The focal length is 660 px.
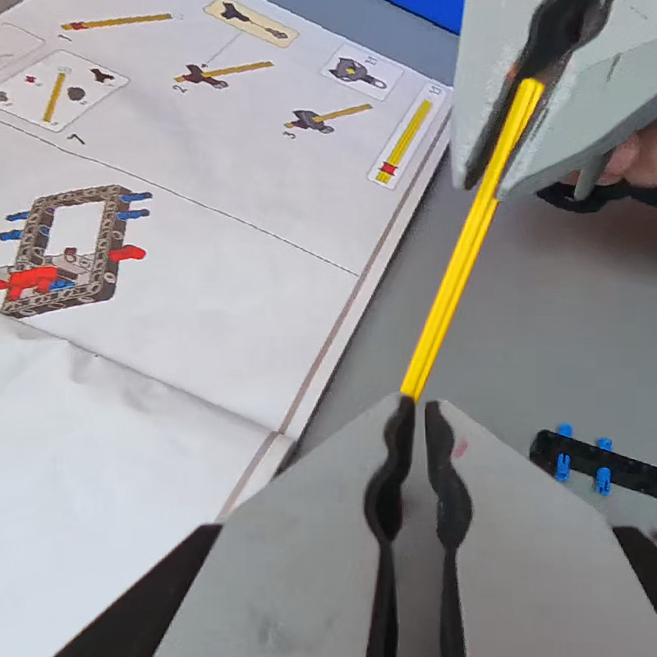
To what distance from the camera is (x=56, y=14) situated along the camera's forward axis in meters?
0.351

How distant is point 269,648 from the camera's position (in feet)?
0.237

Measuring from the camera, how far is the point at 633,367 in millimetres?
274

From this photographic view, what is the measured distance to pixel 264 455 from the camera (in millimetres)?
196

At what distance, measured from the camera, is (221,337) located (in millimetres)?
235

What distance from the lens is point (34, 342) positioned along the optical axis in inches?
8.37

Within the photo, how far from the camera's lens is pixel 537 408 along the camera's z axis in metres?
0.246

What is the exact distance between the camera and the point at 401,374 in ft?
0.807

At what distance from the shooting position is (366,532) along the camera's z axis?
0.090 metres
